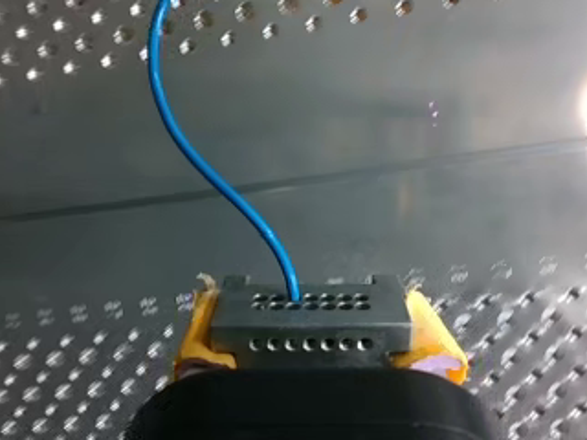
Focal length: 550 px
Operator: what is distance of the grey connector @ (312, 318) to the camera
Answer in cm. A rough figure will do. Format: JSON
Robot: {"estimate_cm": 11}
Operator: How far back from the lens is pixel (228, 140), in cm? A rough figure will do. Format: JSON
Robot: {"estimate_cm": 27}
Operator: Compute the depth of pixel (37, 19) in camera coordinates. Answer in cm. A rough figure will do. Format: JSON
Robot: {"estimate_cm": 27}
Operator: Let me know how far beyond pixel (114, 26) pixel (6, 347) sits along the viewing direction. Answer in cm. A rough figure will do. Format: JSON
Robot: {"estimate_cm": 4}
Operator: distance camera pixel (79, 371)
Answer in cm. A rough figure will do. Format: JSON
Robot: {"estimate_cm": 30}
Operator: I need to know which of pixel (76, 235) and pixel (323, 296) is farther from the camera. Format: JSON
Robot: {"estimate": "pixel (76, 235)"}
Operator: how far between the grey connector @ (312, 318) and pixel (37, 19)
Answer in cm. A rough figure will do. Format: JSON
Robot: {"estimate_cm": 23}
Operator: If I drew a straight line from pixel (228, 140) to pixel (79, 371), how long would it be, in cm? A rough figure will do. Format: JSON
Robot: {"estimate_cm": 15}
